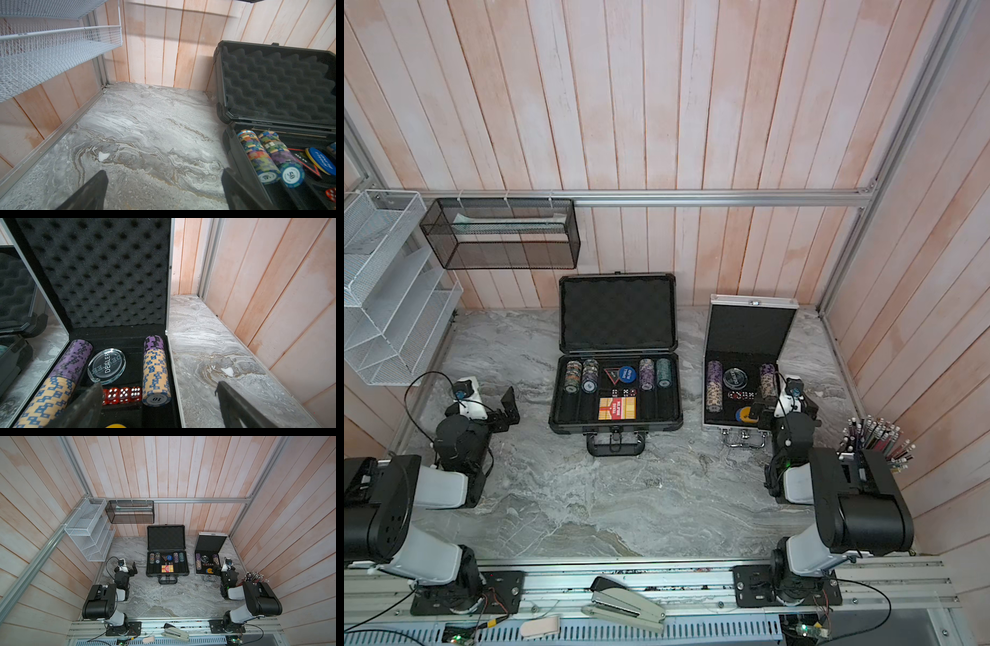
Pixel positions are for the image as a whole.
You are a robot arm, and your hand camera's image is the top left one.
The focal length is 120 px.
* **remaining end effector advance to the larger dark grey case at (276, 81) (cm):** 23.8
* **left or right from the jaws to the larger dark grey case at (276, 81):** right
